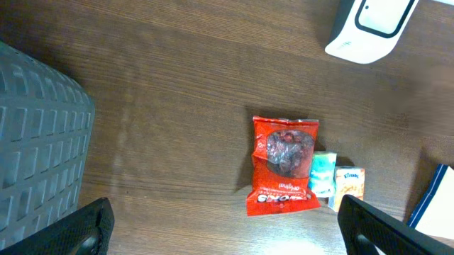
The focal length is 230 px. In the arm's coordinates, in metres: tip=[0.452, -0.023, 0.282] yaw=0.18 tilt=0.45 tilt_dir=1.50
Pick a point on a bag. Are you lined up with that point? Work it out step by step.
Bag: at (284, 164)
Going straight down, the gripper lands at: (206, 145)
Error right in the picture ≈ 0.123 m
Error up in the picture ≈ -0.029 m
Picture right, in the arm's axes = (cos(yaw), sin(yaw)) = (cos(0.18), sin(0.18)) = (0.984, 0.179)
Picture up, in the arm's axes = (-sin(yaw), cos(yaw)) = (-0.179, 0.984)
Move = error right · picture right + error up · picture up = 0.123 · (0.984, 0.179) + (-0.029) · (-0.179, 0.984) = (0.126, -0.007) m
New position = tip + move = (0.452, -0.023) + (0.126, -0.007) = (0.578, -0.030) m
Length of the move = √(0.126² + (-0.007)²) = 0.126 m
Lined up (within 0.02 m)? 0.126 ≥ 0.02, so no
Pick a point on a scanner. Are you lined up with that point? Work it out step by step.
Scanner: at (372, 28)
Going straight down, the gripper lands at: (206, 145)
Error right in the picture ≈ 0.241 m
Error up in the picture ≈ 0.179 m
Picture right, in the arm's axes = (cos(yaw), sin(yaw)) = (cos(0.18), sin(0.18)) = (0.984, 0.179)
Picture up, in the arm's axes = (-sin(yaw), cos(yaw)) = (-0.179, 0.984)
Move = error right · picture right + error up · picture up = 0.241 · (0.984, 0.179) + 0.179 · (-0.179, 0.984) = (0.205, 0.219) m
New position = tip + move = (0.452, -0.023) + (0.205, 0.219) = (0.657, 0.196) m
Length of the move = √(0.205² + 0.219²) = 0.300 m
Lined up (within 0.02 m)? 0.300 ≥ 0.02, so no
